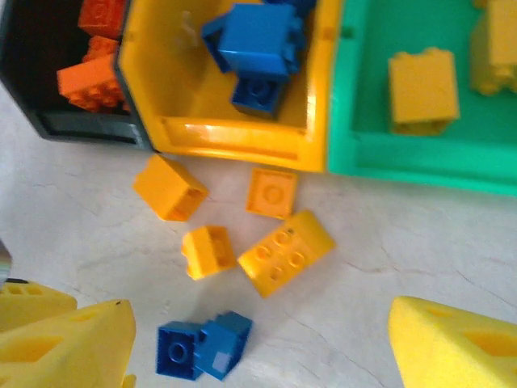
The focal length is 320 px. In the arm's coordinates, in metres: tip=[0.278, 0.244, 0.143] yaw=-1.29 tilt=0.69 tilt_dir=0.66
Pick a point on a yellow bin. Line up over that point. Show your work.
Yellow bin: pixel (178, 88)
Where the gripper would land: (314, 278)
Gap right in the picture ≈ -0.084 m
Gap up in the picture ≈ 0.131 m
Picture right, in the arm's axes = (cos(yaw), sin(yaw)) = (cos(-1.29), sin(-1.29)) = (0.277, -0.961)
Picture up, in the arm's axes = (-sin(yaw), cos(yaw)) = (0.961, 0.277)
Move = gap right × picture right + gap up × picture up = -0.084 × (0.277, -0.961) + 0.131 × (0.961, 0.277) = (0.103, 0.117) m
New position = tip + move = (0.278, 0.244) + (0.103, 0.117) = (0.381, 0.361) m
Length of the move = √(0.103² + 0.117²) = 0.156 m
Lined up before the move (within 0.02 m)? 0.156 ≥ 0.02, so no
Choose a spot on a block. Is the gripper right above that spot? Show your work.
Block: pixel (287, 250)
Where the gripper would land: (314, 278)
Gap right in the picture ≈ -0.014 m
Gap up in the picture ≈ 0.017 m
Picture right, in the arm's axes = (cos(yaw), sin(yaw)) = (cos(-1.29), sin(-1.29)) = (0.277, -0.961)
Picture up, in the arm's axes = (-sin(yaw), cos(yaw)) = (0.961, 0.277)
Move = gap right × picture right + gap up × picture up = -0.014 × (0.277, -0.961) + 0.017 × (0.961, 0.277) = (0.012, 0.018) m
New position = tip + move = (0.278, 0.244) + (0.012, 0.018) = (0.290, 0.262) m
Length of the move = √(0.012² + 0.018²) = 0.022 m
Lined up (within 0.02 m)? 0.022 ≥ 0.02, so no
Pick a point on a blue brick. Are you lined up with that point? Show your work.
Blue brick: pixel (262, 40)
Where the gripper would land: (314, 278)
Gap right in the picture ≈ -0.015 m
Gap up in the picture ≈ 0.136 m
Picture right, in the arm's axes = (cos(yaw), sin(yaw)) = (cos(-1.29), sin(-1.29)) = (0.277, -0.961)
Picture up, in the arm's axes = (-sin(yaw), cos(yaw)) = (0.961, 0.277)
Move = gap right × picture right + gap up × picture up = -0.015 × (0.277, -0.961) + 0.136 × (0.961, 0.277) = (0.127, 0.052) m
New position = tip + move = (0.278, 0.244) + (0.127, 0.052) = (0.405, 0.296) m
Length of the move = √(0.127² + 0.052²) = 0.137 m
Lined up (within 0.02 m)? 0.137 ≥ 0.02, so no
